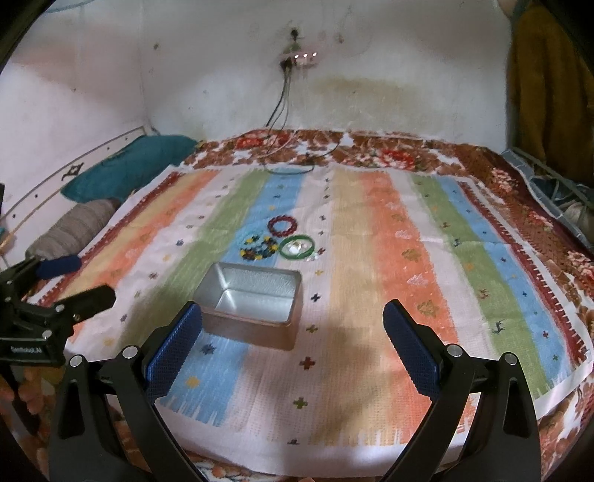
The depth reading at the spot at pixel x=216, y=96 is 971 mm.
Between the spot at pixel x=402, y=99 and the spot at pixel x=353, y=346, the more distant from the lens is the spot at pixel x=402, y=99.
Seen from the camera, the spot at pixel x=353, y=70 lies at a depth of 806 mm.
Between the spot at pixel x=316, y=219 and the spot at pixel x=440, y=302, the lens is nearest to the spot at pixel x=440, y=302.
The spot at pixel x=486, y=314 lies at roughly 285 mm from the camera.
